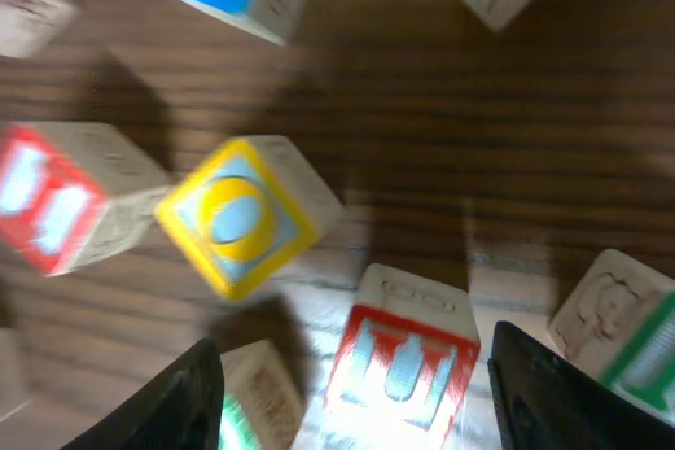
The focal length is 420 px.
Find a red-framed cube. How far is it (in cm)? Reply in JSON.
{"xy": [410, 345], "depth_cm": 9.4}
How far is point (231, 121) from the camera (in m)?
0.12
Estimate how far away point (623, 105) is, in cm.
10.5
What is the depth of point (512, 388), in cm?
8.7
